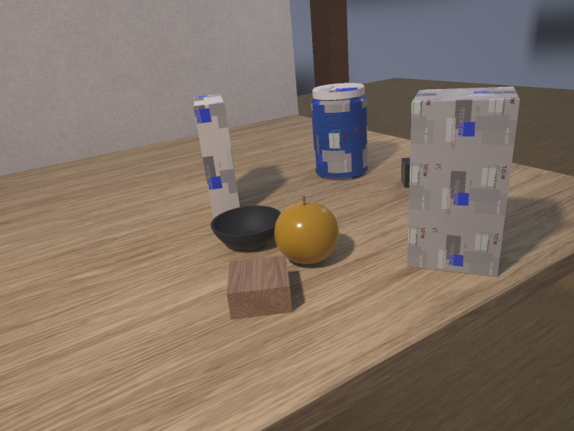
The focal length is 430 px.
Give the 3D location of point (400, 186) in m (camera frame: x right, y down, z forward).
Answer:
(0.173, -0.044, 0.654)

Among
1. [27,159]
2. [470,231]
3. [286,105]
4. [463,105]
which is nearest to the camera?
[463,105]

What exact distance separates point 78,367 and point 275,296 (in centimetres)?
17.2

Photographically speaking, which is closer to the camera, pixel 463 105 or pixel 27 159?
pixel 463 105

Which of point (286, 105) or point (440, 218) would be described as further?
point (286, 105)

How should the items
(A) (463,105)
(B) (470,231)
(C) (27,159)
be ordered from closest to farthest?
1. (A) (463,105)
2. (B) (470,231)
3. (C) (27,159)

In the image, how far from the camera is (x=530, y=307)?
4.361ft

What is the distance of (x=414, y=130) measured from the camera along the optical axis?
38.5 centimetres

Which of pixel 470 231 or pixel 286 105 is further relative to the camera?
pixel 286 105

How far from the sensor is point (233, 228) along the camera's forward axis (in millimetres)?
545

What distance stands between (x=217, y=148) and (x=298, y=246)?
0.660 ft

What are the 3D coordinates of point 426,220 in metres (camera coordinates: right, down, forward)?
(0.136, 0.005, 0.415)

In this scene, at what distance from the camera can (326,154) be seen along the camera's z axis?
68.6cm

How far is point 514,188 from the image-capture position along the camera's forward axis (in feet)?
1.989

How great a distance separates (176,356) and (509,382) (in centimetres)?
101.6

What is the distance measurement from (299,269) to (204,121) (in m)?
0.230

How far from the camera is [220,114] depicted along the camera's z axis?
545 millimetres

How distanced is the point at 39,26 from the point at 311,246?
0.811 metres

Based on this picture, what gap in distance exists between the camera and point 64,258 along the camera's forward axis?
53.3 cm

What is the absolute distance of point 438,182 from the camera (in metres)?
0.396

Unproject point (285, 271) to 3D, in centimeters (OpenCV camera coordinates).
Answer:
(-0.2, 5.3, 40.4)

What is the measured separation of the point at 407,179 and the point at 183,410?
0.465m

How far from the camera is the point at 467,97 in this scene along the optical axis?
36.8 centimetres
